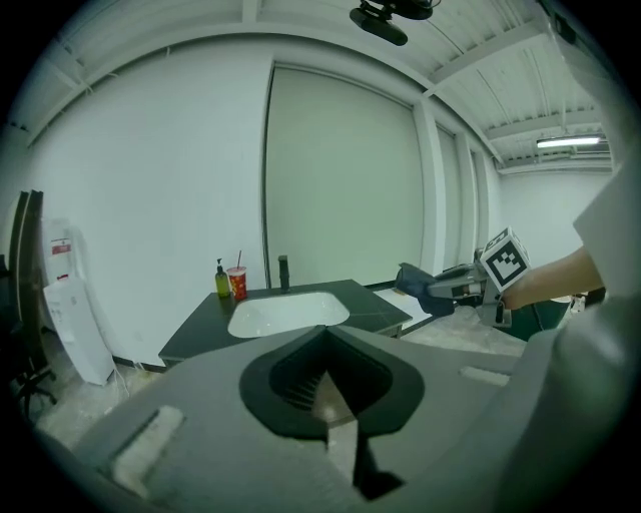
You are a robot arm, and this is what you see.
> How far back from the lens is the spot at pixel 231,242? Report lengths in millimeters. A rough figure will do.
754
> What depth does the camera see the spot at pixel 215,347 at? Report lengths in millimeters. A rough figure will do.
320
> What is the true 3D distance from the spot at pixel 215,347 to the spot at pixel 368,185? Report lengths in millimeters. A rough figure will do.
1321
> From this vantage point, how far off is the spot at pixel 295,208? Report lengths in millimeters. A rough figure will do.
1013
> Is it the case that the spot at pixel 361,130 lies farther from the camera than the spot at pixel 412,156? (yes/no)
No.
